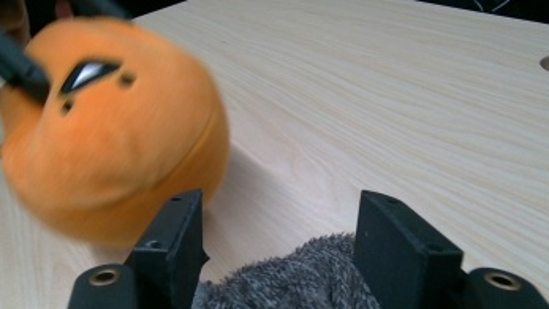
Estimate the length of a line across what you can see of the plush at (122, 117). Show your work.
Physical span ≈ 10.5 cm
Opposite edges: (49, 226), (172, 44)
Apparent span = √((172 − 49)² + (226 − 44)²) = 220 px
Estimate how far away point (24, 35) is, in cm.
22.5
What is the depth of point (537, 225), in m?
0.20
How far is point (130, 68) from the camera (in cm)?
15.4
